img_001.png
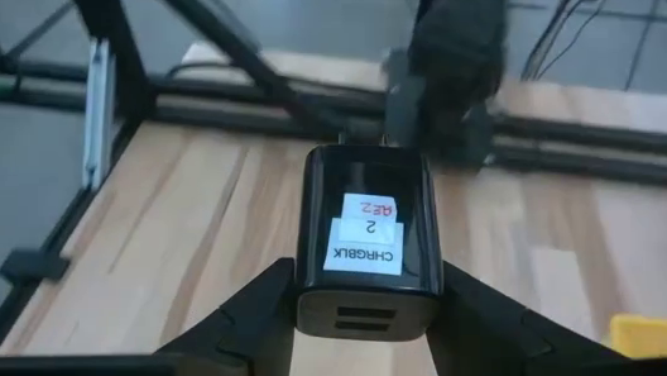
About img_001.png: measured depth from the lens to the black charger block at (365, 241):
8.5 centimeters
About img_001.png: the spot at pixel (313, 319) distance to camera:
9.1 centimeters
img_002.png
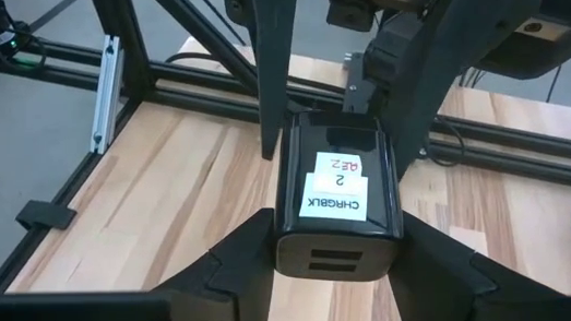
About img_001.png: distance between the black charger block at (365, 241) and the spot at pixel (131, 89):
46.6 centimeters
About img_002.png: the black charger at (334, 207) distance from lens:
8.2 centimeters
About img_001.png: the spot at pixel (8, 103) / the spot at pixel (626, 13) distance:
300.9 centimeters
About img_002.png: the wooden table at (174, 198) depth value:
43.4 centimeters
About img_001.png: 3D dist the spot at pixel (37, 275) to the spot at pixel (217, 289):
16.2 centimeters
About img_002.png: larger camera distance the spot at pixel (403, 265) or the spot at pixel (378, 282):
the spot at pixel (378, 282)
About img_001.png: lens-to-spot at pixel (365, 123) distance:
48.6 centimeters
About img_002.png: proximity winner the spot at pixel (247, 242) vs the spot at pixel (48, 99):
the spot at pixel (247, 242)
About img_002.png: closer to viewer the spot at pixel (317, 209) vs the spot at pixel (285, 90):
the spot at pixel (317, 209)
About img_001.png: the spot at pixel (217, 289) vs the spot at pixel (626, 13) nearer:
the spot at pixel (217, 289)
